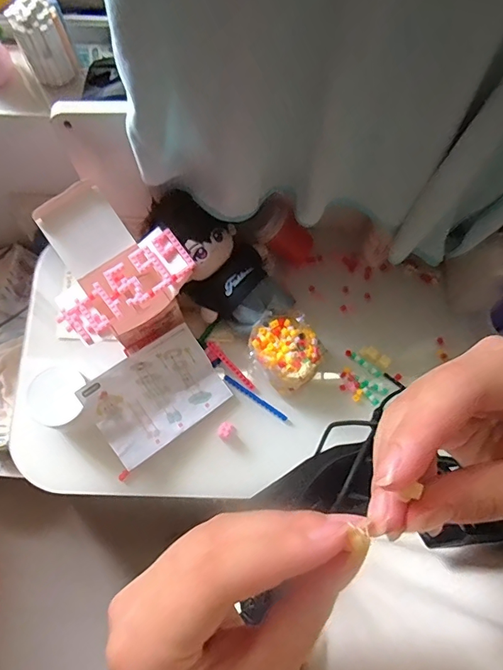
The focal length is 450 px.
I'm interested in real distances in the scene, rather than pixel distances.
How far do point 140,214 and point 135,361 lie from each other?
222 mm

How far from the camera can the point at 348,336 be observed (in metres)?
0.660

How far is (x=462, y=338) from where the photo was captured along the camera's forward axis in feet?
2.133

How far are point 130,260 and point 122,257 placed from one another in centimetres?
1.4

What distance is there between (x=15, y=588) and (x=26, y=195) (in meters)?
1.076

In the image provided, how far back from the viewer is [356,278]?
68.3 cm

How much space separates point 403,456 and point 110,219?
528 mm

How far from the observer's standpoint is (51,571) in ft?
4.029

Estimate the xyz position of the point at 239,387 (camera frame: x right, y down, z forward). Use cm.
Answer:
(-1.6, 7.2, 61.3)

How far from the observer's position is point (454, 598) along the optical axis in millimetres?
229

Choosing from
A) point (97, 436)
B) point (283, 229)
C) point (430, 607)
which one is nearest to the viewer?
point (430, 607)

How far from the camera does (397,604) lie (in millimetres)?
242

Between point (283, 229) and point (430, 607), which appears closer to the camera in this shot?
point (430, 607)

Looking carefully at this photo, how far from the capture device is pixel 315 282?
0.677m

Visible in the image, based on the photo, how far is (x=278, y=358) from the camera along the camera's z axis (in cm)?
57.5

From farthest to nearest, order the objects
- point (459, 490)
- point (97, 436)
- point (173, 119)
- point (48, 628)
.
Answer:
1. point (48, 628)
2. point (97, 436)
3. point (173, 119)
4. point (459, 490)

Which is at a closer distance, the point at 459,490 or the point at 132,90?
the point at 459,490

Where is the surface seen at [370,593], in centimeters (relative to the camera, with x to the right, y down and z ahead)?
(7.1, 15.5, 26.3)

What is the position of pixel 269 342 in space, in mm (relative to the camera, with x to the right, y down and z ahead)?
(23, 11, 585)

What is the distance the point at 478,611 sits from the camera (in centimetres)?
21.5

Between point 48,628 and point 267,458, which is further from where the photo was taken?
point 48,628

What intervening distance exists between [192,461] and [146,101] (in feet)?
1.380

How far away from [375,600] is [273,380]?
0.346m
